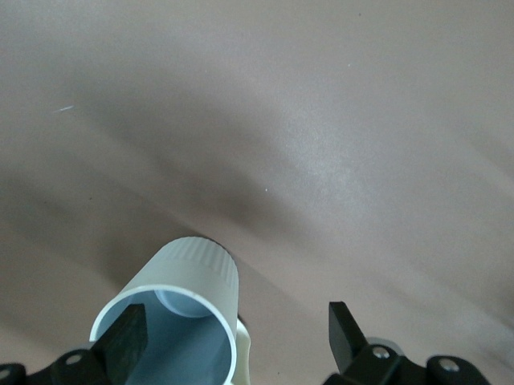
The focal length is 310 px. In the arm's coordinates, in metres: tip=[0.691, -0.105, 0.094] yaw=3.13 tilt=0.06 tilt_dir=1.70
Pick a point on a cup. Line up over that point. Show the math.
Cup: pixel (193, 281)
Going straight down, the gripper lands at: (243, 245)
Error right in the picture: about -0.028 m
Error up in the picture: about 0.005 m, ignoring height (the point only appears below the landing spot because of the viewpoint)
Picture right, in the arm's axes = (cos(yaw), sin(yaw)) = (cos(3.13), sin(3.13)) = (-1.000, 0.012)
Picture up, in the arm's axes = (-sin(yaw), cos(yaw)) = (-0.012, -1.000)
Move = error right * picture right + error up * picture up = -0.028 * (-1.000, 0.012) + 0.005 * (-0.012, -1.000) = (0.028, -0.005) m
New position = tip + move = (0.691, -0.105) + (0.028, -0.005) = (0.719, -0.110) m
Length of the move = sqrt(0.028^2 + (-0.005)^2) = 0.028 m
Lined up before the move (within 0.02 m)? 0.028 >= 0.02, so no
